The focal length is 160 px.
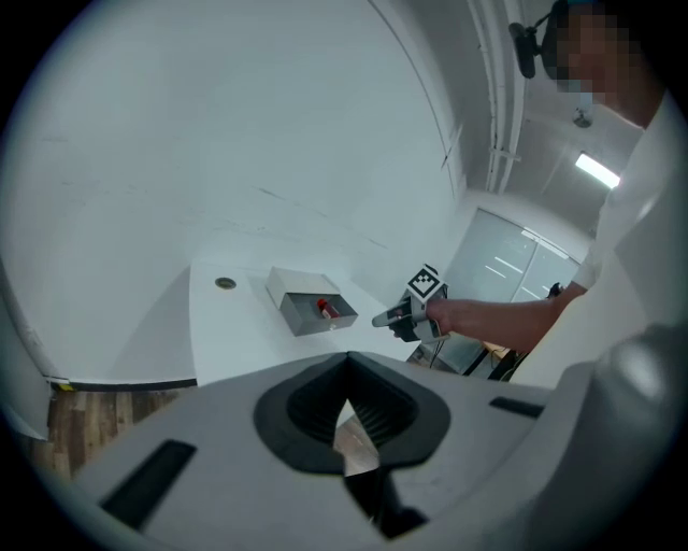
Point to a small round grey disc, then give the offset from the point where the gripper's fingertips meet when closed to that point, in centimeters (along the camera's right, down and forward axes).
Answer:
(226,283), offset (-38.0, -2.7, 33.5)

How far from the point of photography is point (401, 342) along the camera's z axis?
0.608 metres

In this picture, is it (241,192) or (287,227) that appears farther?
(287,227)

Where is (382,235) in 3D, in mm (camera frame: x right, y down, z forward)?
(259, -278, 1091)

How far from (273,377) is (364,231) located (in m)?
0.952

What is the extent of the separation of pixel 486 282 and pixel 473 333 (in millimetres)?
2282

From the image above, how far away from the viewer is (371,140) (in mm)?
642

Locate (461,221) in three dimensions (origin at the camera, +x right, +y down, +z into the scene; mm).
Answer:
(1749, -811, 2059)

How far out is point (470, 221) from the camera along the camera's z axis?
1.981 metres

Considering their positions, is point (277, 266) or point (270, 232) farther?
point (277, 266)

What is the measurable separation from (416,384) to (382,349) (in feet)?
1.640

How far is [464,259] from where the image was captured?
6.666 feet

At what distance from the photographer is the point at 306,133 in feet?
1.531

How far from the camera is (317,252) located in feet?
2.603

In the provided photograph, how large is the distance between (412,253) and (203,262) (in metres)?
1.678

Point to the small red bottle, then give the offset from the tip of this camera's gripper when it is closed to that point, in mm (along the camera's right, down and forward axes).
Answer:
(321, 308), offset (-87, 61, 441)

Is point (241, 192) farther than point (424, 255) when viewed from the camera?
No

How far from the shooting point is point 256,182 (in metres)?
0.458

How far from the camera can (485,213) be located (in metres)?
1.849
